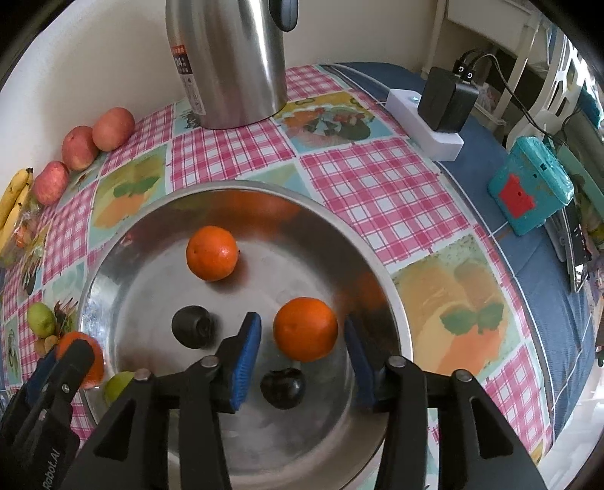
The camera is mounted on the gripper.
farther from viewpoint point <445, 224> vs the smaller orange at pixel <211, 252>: Point <445, 224>.
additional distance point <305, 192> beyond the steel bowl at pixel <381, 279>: 0.06 m.
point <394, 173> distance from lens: 0.19 m.
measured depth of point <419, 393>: 0.05 m.
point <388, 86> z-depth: 0.28 m.
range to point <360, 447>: 0.09 m.
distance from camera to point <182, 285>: 0.16 m.
